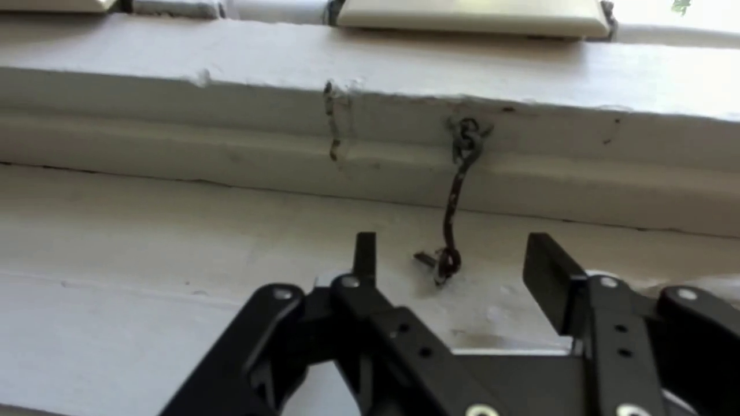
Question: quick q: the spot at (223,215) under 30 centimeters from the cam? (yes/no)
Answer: yes

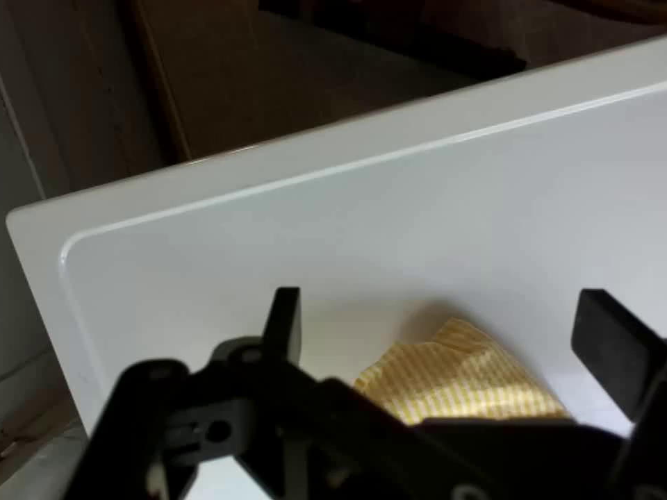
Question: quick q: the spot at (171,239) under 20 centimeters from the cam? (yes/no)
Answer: no

